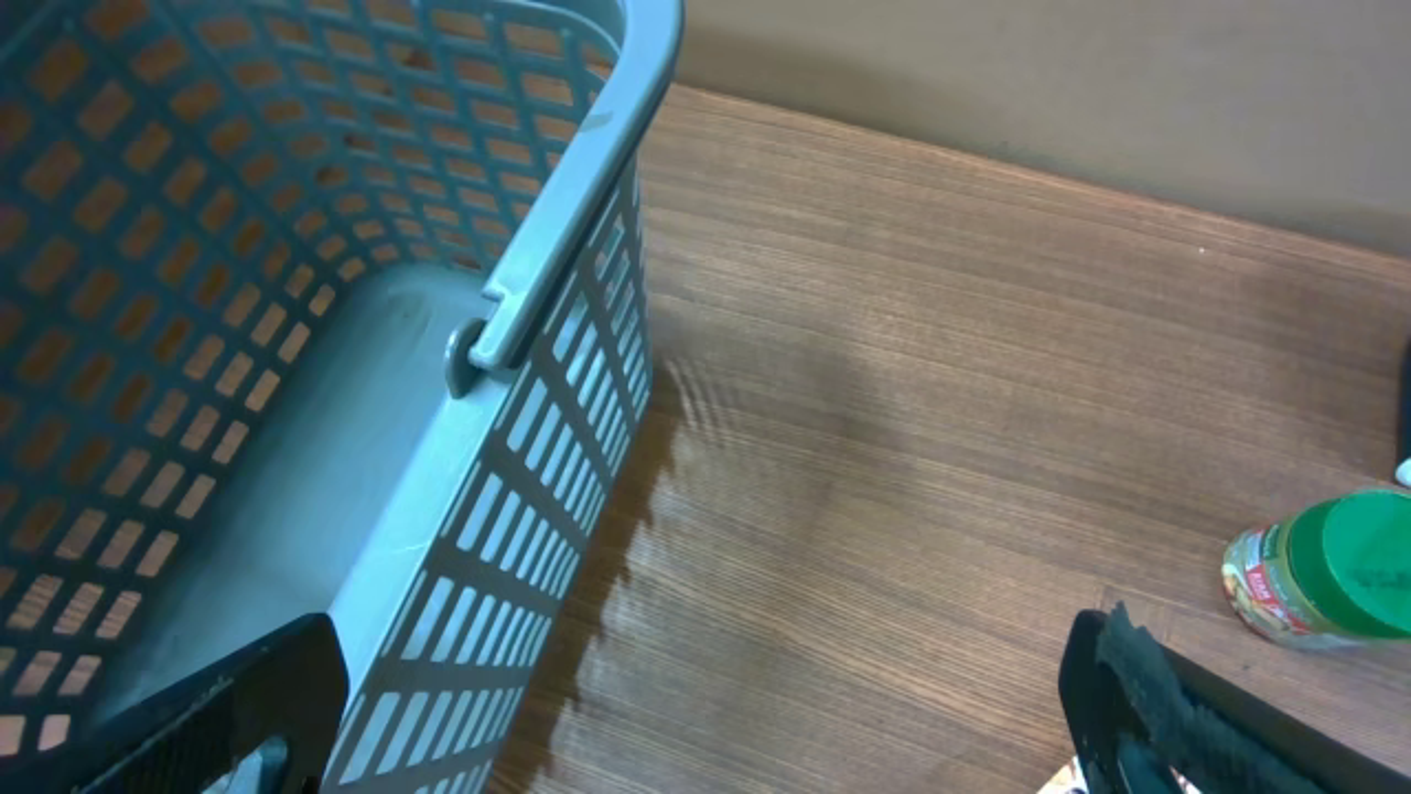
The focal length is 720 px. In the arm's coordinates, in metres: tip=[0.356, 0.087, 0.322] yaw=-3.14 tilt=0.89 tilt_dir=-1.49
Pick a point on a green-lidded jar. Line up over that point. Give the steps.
Green-lidded jar: at (1315, 570)
Where the gripper would land: (759, 708)
Gap right in the picture ~ 0.263 m
Gap up in the picture ~ 0.059 m
Picture right, in the arm's axes = (cos(yaw), sin(yaw)) = (cos(-3.14), sin(-3.14)) = (-1.000, -0.002)
Picture up, in the arm's axes = (-sin(yaw), cos(yaw)) = (0.002, -1.000)
Move = gap right * picture right + gap up * picture up = 0.263 * (-1.000, -0.002) + 0.059 * (0.002, -1.000) = (-0.263, -0.060) m
Target = tip + move = (0.356, 0.087) + (-0.263, -0.060) = (0.093, 0.027) m
Distance to move = sqrt((-0.263)**2 + (-0.060)**2) = 0.270 m
Lined up before moving (within 0.02 m)? 0.270 >= 0.02, so no
